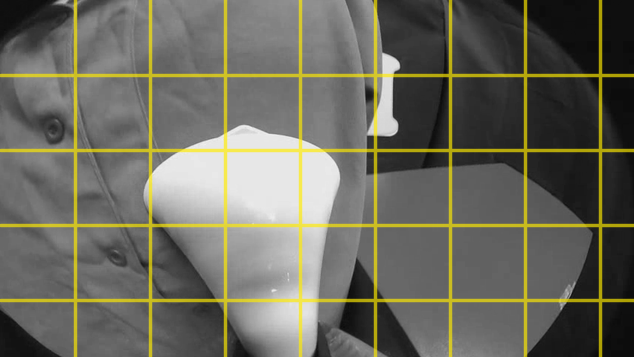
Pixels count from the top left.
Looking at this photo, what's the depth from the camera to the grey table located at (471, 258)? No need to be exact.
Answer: 21 centimeters
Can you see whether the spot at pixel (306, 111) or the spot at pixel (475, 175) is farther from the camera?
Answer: the spot at pixel (475, 175)
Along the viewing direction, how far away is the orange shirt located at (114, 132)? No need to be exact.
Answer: 9 centimeters
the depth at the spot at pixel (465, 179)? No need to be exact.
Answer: 36 centimeters
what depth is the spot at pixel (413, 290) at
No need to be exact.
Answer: 17 centimeters
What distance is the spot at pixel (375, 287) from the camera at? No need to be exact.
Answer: 17 centimeters
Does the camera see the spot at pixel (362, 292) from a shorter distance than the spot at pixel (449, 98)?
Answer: yep
